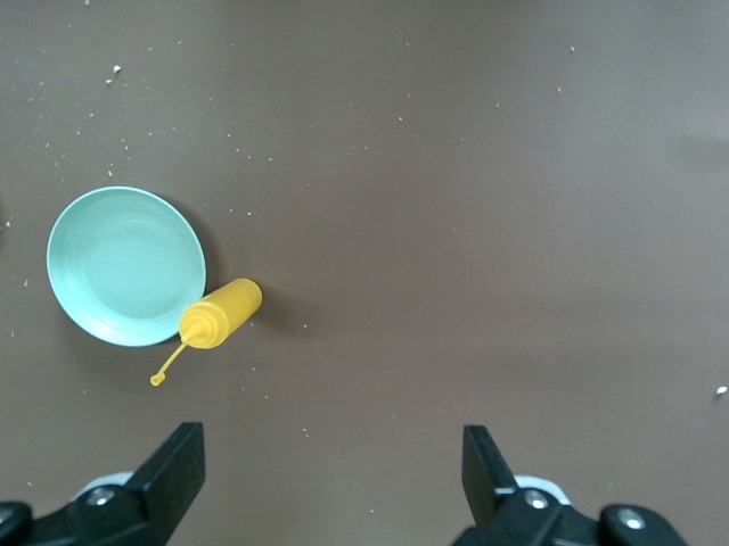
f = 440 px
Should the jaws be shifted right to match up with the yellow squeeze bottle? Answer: No.
